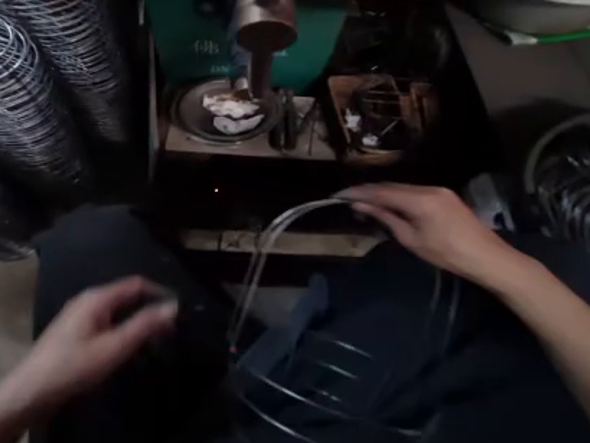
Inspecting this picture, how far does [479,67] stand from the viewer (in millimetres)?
832

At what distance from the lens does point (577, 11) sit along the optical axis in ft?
2.723

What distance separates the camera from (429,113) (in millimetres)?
902

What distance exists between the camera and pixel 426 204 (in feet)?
1.312

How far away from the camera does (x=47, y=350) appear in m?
0.325

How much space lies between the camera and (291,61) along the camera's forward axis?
86.1 cm

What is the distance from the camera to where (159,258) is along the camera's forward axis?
0.493m

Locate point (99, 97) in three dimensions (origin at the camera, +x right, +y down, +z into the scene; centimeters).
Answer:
(-38.1, -30.8, 79.4)

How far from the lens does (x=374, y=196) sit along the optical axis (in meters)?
0.409

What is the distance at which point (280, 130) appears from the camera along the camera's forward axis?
90.8 centimetres
